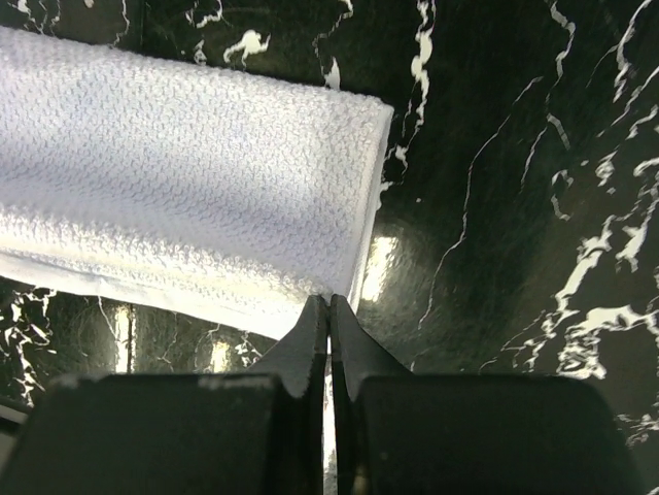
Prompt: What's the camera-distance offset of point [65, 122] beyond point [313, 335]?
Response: 8.1cm

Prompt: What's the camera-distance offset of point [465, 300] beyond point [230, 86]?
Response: 3.1cm

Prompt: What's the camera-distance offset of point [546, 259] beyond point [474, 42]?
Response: 2.7cm

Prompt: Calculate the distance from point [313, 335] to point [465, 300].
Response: 12.9cm

